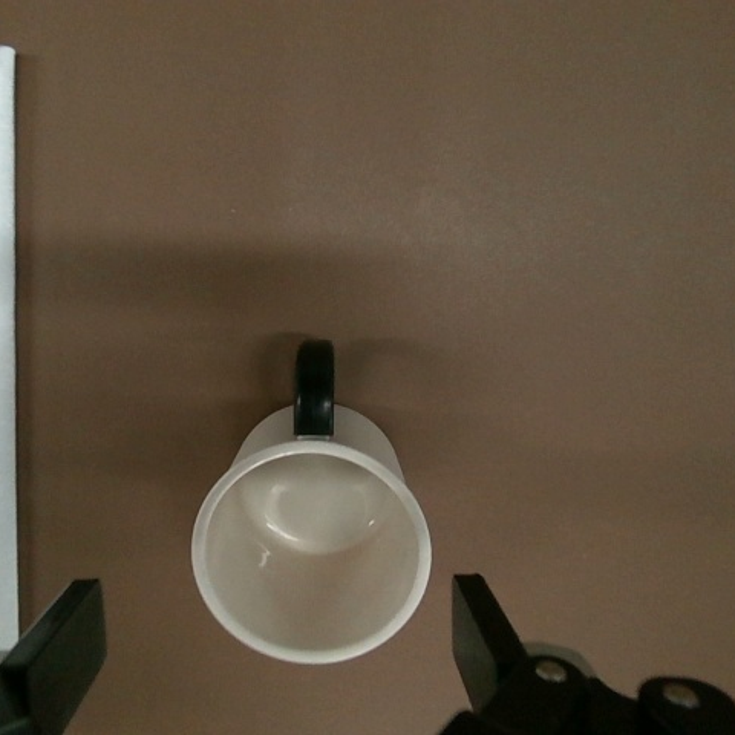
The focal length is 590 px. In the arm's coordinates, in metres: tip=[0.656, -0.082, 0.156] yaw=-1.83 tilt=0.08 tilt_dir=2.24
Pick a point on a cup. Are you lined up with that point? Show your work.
Cup: pixel (313, 542)
Spot straight below the gripper: (309, 431)
Offset right in the image ~ 0.002 m
Offset up in the image ~ -0.061 m
Image right, in the arm's axes = (cos(yaw), sin(yaw)) = (cos(-1.83), sin(-1.83)) = (-0.256, -0.967)
Image up, in the arm's axes = (-sin(yaw), cos(yaw)) = (0.967, -0.256)
Move = offset right * image right + offset up * image up = 0.002 * (-0.256, -0.967) + (-0.061) * (0.967, -0.256) = (-0.059, 0.014) m
Goal = tip + move = (0.656, -0.082) + (-0.059, 0.014) = (0.597, -0.068) m
Length of the move = sqrt((-0.059)**2 + 0.014**2) = 0.061 m
Lined up (within 0.02 m)? 0.061 >= 0.02, so no
